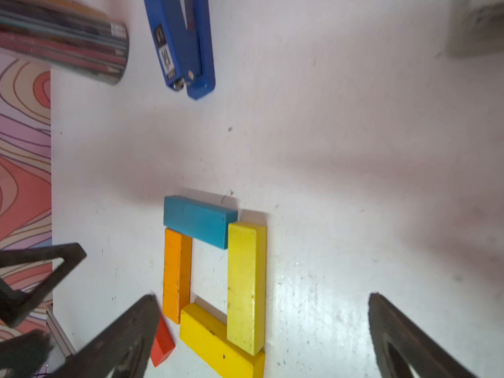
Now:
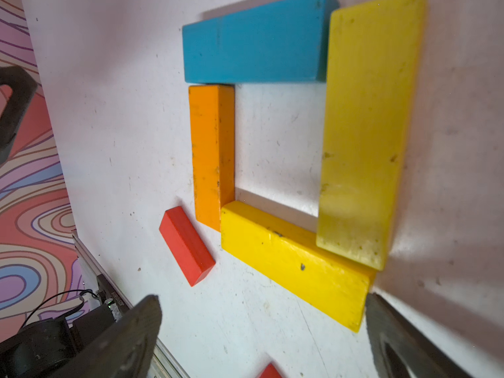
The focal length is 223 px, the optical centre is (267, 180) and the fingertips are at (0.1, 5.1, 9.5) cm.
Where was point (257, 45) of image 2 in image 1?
[199, 223]
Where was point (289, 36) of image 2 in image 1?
[213, 226]
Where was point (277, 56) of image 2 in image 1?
[208, 232]
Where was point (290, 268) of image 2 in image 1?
[217, 357]
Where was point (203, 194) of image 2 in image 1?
[168, 296]
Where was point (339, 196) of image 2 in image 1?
[235, 311]
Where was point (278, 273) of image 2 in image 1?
[211, 359]
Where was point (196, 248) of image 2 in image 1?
[161, 335]
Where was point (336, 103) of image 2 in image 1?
[231, 263]
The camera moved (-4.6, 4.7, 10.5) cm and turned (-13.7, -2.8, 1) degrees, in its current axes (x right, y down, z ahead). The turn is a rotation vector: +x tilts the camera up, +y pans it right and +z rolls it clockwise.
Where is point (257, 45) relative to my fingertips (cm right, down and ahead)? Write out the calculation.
In image 1: (199, 223)
Lens distortion: small, but non-square pixels can throw off triangulation
Depth by eye ≈ 10.4 cm
Right of the camera ≈ -0.5 cm
Down from the camera ≈ -5.9 cm
From the fingertips = (right, down, depth) − fingertips = (-0.5, -5.9, 10.4) − (0.1, 5.1, 9.5) = (-0.6, -11.0, 0.9) cm
If I closed now, would that point be between the fingertips? no
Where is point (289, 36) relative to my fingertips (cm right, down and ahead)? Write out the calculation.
In image 1: (213, 226)
Lens distortion: small, but non-square pixels can throw off triangulation
Depth by eye ≈ 9.4 cm
Right of the camera ≈ 0.9 cm
Down from the camera ≈ -5.7 cm
From the fingertips = (right, down, depth) − fingertips = (0.9, -5.7, 9.4) − (0.1, 5.1, 9.5) = (0.8, -10.8, -0.1) cm
If I closed now, would that point be between the fingertips? no
